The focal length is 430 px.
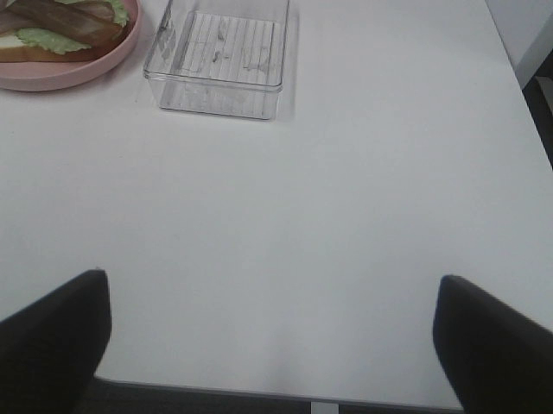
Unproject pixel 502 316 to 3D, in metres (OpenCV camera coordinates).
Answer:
(0.049, 0.027, 0.096)

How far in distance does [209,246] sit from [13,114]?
9.52 inches

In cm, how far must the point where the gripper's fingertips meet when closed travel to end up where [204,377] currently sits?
21.1

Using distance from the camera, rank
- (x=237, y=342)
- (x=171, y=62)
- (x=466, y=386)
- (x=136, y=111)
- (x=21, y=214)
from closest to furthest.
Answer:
1. (x=466, y=386)
2. (x=237, y=342)
3. (x=21, y=214)
4. (x=136, y=111)
5. (x=171, y=62)

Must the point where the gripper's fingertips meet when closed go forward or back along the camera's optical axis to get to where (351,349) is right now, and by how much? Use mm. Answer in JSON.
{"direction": "forward", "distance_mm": 198}

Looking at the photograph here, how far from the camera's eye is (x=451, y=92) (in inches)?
19.25

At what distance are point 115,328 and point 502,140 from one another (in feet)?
1.334

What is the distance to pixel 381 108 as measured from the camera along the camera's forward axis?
466mm

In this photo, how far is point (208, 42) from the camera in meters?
0.507

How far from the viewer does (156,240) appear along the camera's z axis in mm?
358

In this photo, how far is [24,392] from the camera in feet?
0.261

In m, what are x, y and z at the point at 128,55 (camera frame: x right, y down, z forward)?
(-0.165, -0.152, 0.483)

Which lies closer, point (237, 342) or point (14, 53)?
point (237, 342)

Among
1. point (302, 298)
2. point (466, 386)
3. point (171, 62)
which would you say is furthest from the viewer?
point (171, 62)

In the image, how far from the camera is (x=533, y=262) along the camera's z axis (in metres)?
0.372

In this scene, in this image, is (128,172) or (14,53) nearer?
(128,172)

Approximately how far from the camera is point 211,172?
40.1cm

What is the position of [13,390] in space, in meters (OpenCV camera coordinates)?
(-0.046, 0.035, 0.076)

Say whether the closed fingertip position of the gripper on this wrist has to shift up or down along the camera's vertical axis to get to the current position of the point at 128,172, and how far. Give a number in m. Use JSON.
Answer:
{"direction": "up", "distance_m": 0.049}

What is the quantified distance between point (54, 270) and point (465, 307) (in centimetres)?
31.9

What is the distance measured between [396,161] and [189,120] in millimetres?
210

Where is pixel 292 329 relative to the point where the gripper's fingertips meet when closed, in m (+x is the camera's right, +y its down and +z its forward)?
(0.012, 0.072, 0.203)

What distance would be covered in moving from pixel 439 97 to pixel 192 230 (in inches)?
12.23

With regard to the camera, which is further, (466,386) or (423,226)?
(423,226)

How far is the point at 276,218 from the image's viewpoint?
37.8 cm

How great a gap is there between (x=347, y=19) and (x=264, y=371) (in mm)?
437

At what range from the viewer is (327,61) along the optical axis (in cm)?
50.4
